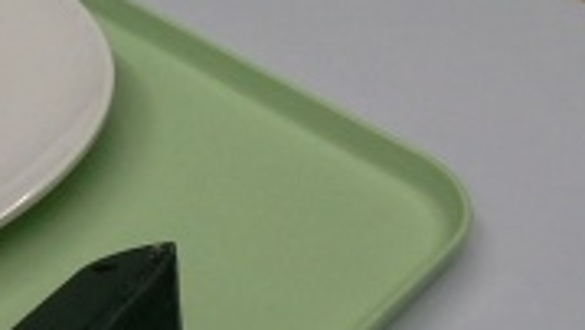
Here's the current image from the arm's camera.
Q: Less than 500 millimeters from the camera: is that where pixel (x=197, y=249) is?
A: Yes.
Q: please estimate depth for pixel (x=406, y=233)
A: 237 millimeters.
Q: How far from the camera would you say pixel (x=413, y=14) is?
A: 376 millimeters.
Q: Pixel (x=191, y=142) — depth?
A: 272 millimeters.
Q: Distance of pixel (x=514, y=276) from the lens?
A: 232 millimeters.
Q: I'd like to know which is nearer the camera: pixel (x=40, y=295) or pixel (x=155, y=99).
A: Pixel (x=40, y=295).
